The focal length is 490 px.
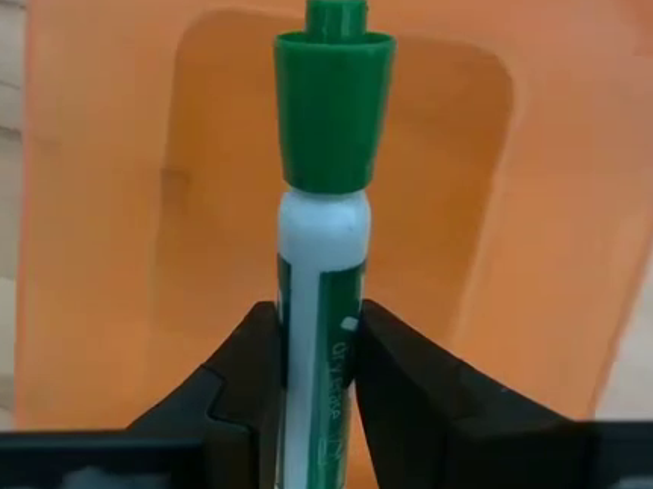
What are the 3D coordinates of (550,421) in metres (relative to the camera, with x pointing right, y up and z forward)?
(0.028, -0.022, 0.065)

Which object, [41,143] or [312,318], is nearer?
[312,318]

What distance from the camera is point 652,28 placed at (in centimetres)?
15.1

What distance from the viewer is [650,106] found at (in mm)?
157

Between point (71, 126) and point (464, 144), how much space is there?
0.128 m

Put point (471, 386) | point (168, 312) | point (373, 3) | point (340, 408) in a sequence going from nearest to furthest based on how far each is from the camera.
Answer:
point (471, 386), point (340, 408), point (373, 3), point (168, 312)

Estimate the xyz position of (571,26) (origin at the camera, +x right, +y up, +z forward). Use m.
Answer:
(0.071, 0.064, 0.151)

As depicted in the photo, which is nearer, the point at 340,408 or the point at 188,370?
the point at 340,408

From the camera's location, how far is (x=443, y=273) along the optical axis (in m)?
0.168

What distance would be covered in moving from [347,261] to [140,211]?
10.4 cm

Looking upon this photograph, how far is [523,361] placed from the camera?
175 mm

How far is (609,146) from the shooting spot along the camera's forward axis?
15.9cm

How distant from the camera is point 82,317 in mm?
172

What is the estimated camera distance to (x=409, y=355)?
83 mm

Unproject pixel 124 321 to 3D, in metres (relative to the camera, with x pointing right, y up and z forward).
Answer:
(-0.073, -0.028, 0.173)

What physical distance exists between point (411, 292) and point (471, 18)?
0.086m

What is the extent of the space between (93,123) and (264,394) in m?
0.128

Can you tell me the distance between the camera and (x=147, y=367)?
0.177 meters

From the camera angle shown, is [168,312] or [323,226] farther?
[168,312]

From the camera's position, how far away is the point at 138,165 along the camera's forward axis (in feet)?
0.526

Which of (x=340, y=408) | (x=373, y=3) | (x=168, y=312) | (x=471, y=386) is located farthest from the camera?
(x=168, y=312)

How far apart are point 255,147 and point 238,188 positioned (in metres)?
0.014

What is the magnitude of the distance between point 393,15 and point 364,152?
8.8cm
